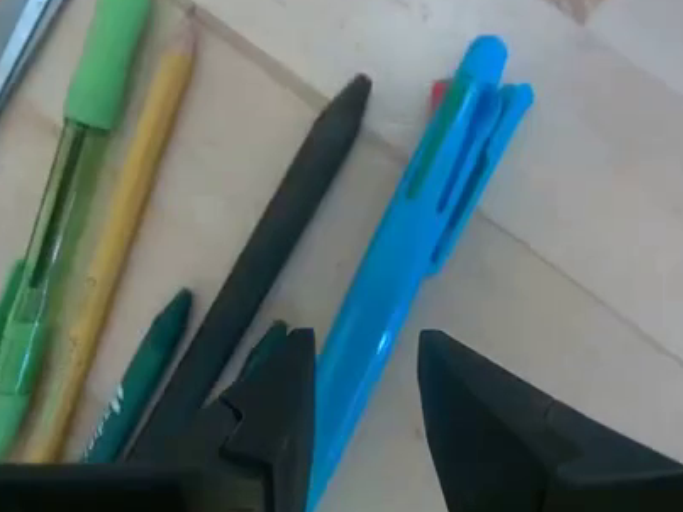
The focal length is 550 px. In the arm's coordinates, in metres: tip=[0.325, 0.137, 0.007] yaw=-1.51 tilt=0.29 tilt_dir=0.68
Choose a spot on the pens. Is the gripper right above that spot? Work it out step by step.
Pens: pixel (416, 253)
Spot straight below the gripper: (372, 335)
Error right in the image ≈ 0.009 m
Error up in the image ≈ 0.017 m
Image right, in the arm's axes = (cos(yaw), sin(yaw)) = (cos(-1.51), sin(-1.51)) = (0.061, -0.998)
Image up, in the arm's axes = (-sin(yaw), cos(yaw)) = (0.998, 0.061)
Move = error right × image right + error up × image up = 0.009 × (0.061, -0.998) + 0.017 × (0.998, 0.061) = (0.018, -0.008) m
New position = tip + move = (0.325, 0.137) + (0.018, -0.008) = (0.343, 0.129) m
Distance to move = √(0.018² + (-0.008)²) = 0.01970 m
Lined up (within 0.02 m)? 0.01970 < 0.02, so yes
